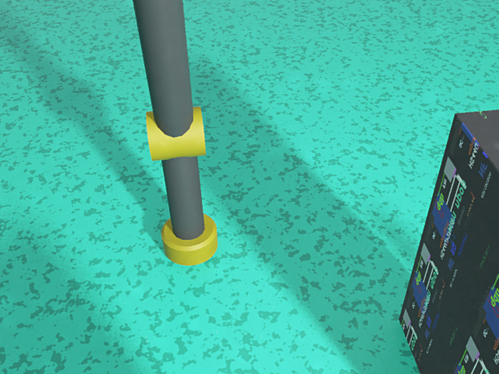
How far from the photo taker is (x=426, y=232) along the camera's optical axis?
52.5 cm

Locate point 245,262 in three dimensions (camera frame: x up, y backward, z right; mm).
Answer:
(-96, -698, -4)

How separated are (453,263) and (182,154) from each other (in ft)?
0.956

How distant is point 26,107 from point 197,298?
543 mm

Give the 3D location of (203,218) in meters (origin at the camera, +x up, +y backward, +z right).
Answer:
(-0.039, -0.680, -0.058)

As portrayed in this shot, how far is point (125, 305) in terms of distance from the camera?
2.137ft

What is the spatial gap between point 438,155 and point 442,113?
0.123 meters

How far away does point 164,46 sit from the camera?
1.559ft

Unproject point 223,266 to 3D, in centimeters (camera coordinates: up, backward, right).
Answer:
(-10.1, -69.3, -3.3)

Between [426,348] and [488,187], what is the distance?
22.1 cm

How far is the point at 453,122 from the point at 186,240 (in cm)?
35.9

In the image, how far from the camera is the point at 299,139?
89.5 centimetres

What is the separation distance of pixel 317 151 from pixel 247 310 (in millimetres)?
323

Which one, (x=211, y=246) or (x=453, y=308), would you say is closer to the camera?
(x=453, y=308)

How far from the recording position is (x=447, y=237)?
47.9 centimetres

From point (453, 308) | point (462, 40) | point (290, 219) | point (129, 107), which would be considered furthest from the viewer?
point (462, 40)

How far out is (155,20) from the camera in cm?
45.2

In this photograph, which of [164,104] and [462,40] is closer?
[164,104]

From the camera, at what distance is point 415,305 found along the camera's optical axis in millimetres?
570

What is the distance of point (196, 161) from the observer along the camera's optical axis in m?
0.617

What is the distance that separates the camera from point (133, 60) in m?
1.106

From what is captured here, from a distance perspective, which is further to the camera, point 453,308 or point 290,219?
point 290,219

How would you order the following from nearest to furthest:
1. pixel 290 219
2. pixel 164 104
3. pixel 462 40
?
1. pixel 164 104
2. pixel 290 219
3. pixel 462 40
